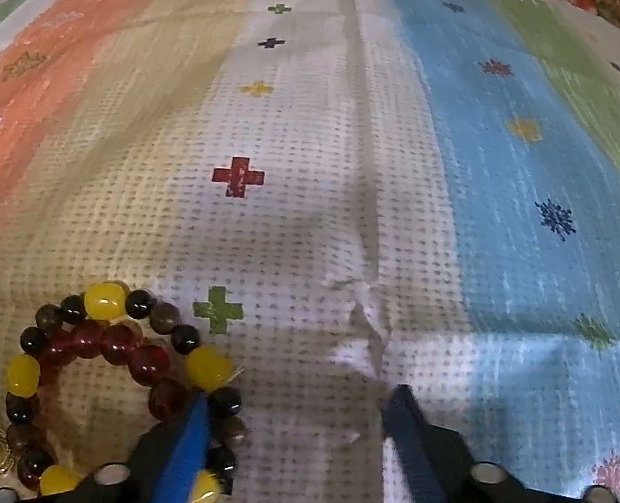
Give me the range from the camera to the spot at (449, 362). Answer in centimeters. 12.0 cm
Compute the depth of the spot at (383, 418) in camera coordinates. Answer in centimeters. 10.9 cm
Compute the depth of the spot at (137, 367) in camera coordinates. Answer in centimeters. 11.4 cm
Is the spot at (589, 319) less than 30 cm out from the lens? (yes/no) Yes
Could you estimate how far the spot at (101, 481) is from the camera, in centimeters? 6.4 cm
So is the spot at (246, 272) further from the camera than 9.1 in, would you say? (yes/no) No
